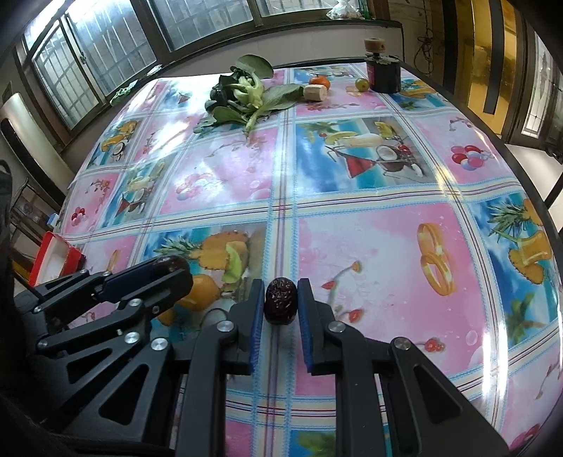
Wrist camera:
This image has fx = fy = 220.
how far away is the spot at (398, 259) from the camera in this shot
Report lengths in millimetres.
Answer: 125 mm from the camera.
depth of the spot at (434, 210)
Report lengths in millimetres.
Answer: Maybe 135 mm.
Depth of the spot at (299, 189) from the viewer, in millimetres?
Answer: It's 178 mm away.
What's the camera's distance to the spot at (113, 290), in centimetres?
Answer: 10.7 cm from the camera.
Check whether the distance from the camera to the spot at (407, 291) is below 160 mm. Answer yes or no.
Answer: yes
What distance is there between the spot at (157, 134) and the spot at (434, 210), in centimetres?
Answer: That's roughly 44.3 cm.
